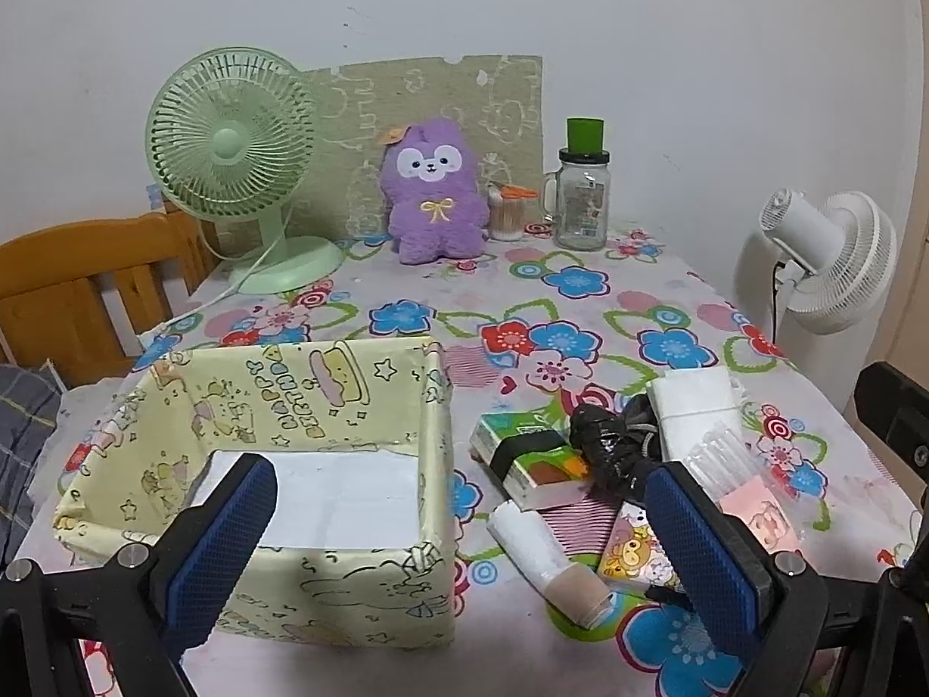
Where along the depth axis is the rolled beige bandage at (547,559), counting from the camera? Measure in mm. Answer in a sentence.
The estimated depth of the rolled beige bandage at (547,559) from the camera is 227 millimeters.
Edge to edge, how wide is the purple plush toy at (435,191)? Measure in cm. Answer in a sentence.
From the image, the width of the purple plush toy at (435,191) is estimated at 13.3 centimeters.
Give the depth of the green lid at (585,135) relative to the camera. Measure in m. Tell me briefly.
The green lid at (585,135) sits 0.572 meters from the camera.
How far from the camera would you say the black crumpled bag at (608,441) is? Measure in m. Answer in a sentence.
In this image, the depth of the black crumpled bag at (608,441) is roughly 0.270 meters.
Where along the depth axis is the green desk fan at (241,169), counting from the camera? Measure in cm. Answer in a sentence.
Relative to the camera, the green desk fan at (241,169) sits at a depth of 46.4 centimeters.
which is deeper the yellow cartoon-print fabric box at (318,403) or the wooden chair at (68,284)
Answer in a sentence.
Between the yellow cartoon-print fabric box at (318,403) and the wooden chair at (68,284), the more distant from the lens is the wooden chair.
